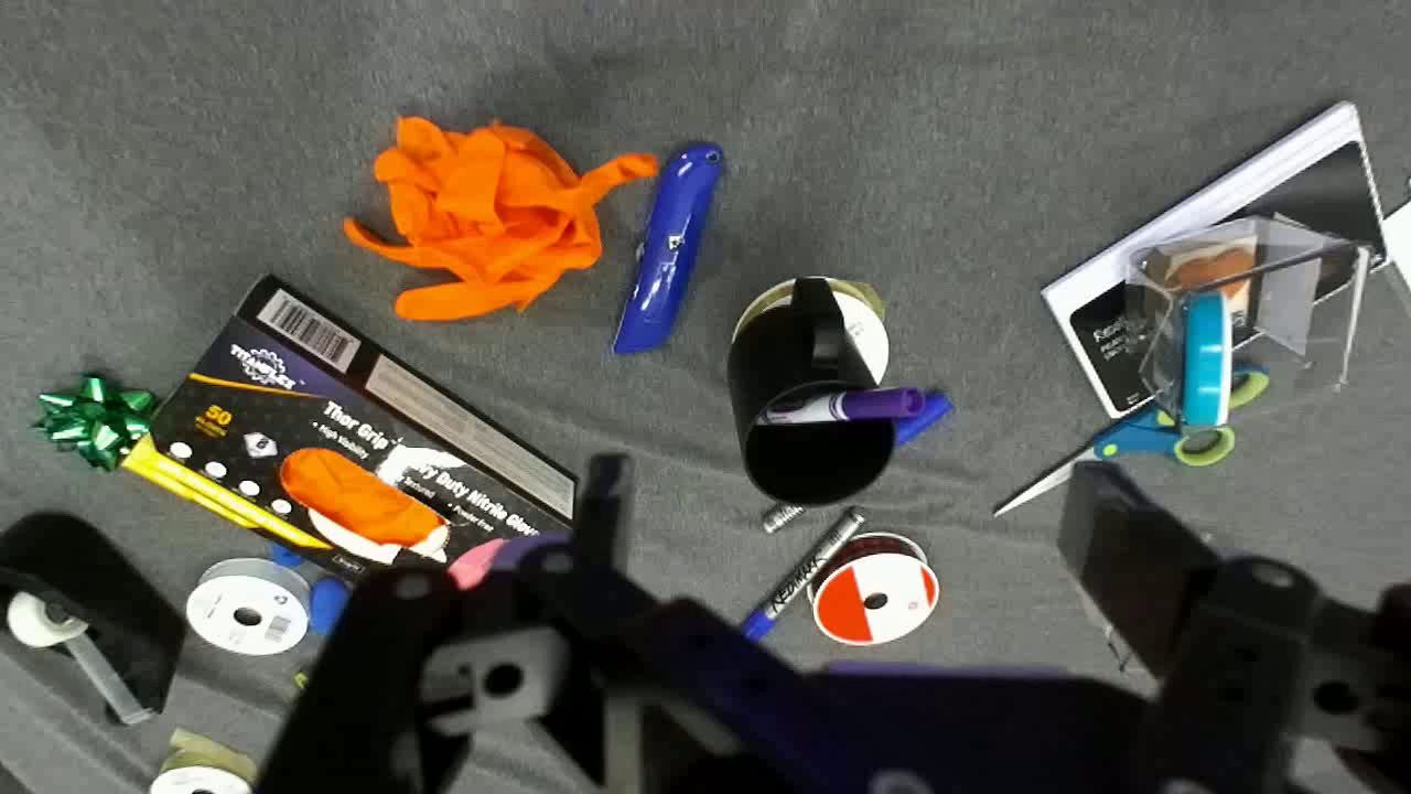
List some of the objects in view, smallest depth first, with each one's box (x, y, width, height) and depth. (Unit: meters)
purple marker: [758, 388, 168, 37], 0.385 m
orange nitrile glove: [344, 118, 314, 202], 0.422 m
black mug: [728, 278, 167, 228], 0.432 m
ribbon spool: [1181, 290, 51, 137], 0.447 m
blue utility knife: [613, 143, 110, 212], 0.477 m
orange nitrile glove: [280, 448, 164, 99], 0.497 m
white black notebook: [1043, 103, 344, 315], 0.502 m
ribbon spool: [732, 278, 158, 105], 0.513 m
green gift bow: [34, 375, 123, 96], 0.513 m
clear plastic container: [1125, 217, 247, 210], 0.517 m
blue marker: [762, 390, 190, 144], 0.577 m
ribbon spool: [186, 558, 125, 97], 0.600 m
scissors: [993, 365, 277, 151], 0.605 m
ribbon spool: [808, 533, 132, 113], 0.643 m
blue marker: [742, 507, 124, 133], 0.678 m

